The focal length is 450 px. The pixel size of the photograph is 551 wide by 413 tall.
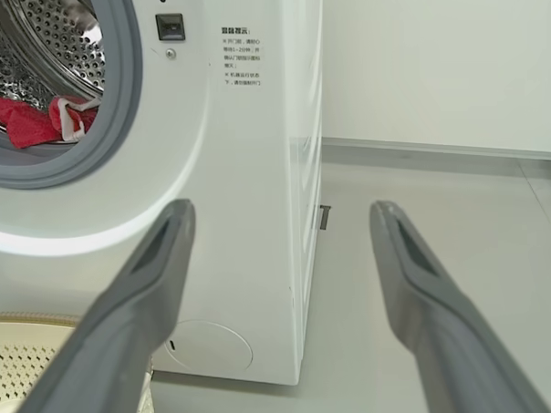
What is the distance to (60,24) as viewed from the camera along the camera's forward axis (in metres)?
0.703

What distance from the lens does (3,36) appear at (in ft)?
2.221

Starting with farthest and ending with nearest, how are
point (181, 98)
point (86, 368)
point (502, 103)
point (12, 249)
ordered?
point (502, 103)
point (12, 249)
point (181, 98)
point (86, 368)

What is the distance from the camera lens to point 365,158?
3.540 feet

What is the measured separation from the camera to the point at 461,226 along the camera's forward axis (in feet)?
2.844

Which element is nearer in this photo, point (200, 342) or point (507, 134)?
point (200, 342)

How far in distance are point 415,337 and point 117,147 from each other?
377mm

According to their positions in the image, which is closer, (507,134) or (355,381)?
(355,381)

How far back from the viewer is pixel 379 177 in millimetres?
1010

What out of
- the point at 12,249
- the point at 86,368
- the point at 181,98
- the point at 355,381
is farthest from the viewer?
the point at 355,381

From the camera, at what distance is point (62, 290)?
0.512 m

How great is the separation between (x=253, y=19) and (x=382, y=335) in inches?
19.94

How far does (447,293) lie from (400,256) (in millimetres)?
12

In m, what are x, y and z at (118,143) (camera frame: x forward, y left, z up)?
(0.407, 0.145, 0.058)

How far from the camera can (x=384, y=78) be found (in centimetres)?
89.4

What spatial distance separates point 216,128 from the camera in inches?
14.22

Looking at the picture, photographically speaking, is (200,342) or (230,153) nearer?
(230,153)

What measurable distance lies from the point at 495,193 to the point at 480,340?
0.979 meters

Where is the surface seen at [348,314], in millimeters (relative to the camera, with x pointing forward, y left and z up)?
(696, -110, -162)

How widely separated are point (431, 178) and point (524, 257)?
271 millimetres

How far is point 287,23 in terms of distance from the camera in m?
0.314

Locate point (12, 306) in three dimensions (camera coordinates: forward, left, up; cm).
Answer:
(54.5, 32.0, -12.2)

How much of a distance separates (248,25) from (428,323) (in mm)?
280
